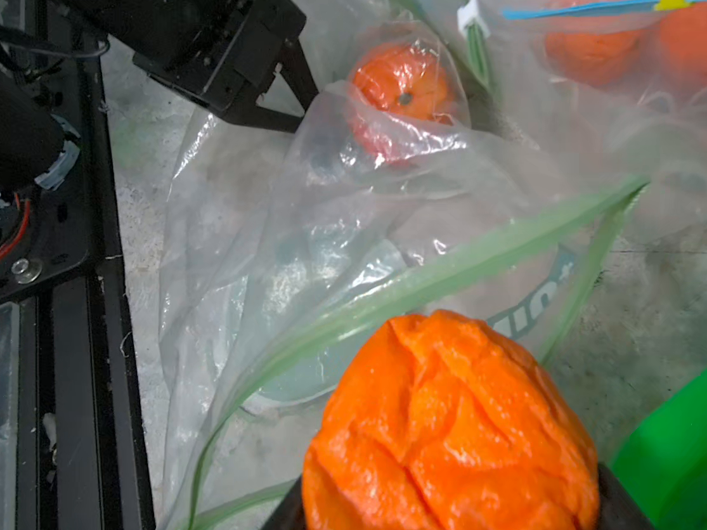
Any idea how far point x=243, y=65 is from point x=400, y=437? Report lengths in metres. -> 0.213 meters.
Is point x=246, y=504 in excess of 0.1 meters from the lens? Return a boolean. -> True
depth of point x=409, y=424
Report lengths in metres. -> 0.083 meters.
